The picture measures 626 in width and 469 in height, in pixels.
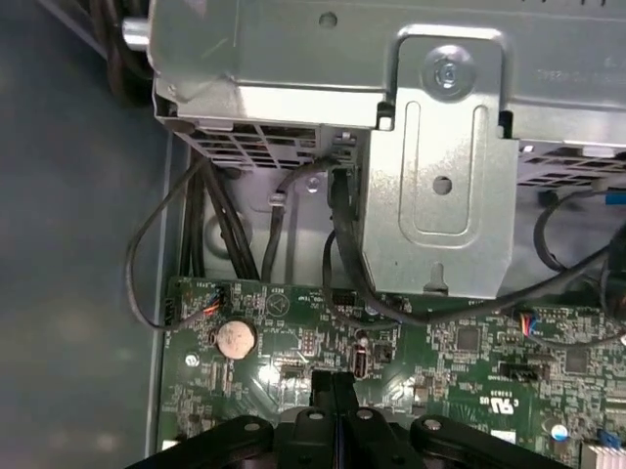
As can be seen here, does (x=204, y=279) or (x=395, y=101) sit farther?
(x=204, y=279)

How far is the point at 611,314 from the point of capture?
7.82 inches

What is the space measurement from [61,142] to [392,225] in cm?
10.5

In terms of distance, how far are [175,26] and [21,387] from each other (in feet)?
0.388

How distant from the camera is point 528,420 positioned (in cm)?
20.4

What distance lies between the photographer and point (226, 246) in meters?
0.218

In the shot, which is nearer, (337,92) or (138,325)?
(337,92)

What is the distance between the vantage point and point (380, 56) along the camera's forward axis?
12.6cm

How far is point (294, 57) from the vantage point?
12.7 cm

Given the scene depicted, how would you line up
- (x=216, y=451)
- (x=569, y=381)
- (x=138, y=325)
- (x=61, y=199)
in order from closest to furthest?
1. (x=216, y=451)
2. (x=61, y=199)
3. (x=138, y=325)
4. (x=569, y=381)

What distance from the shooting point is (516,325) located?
20.4 cm

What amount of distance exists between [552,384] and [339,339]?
0.115 meters

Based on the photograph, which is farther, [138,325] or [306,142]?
[138,325]

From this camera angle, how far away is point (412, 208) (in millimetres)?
125

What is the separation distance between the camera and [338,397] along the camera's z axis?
12.9cm

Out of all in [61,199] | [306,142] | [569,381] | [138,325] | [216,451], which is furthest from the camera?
[569,381]

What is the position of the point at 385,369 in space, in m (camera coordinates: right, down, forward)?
(0.040, 0.070, 0.206)

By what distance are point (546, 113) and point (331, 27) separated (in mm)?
76

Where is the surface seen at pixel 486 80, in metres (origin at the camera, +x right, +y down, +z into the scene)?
(0.057, -0.051, 0.125)

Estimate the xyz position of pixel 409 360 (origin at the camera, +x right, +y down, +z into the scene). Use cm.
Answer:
(5.2, 6.4, 20.6)

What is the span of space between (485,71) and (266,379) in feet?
0.569

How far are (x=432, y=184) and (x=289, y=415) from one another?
84 millimetres

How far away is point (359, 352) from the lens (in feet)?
0.634
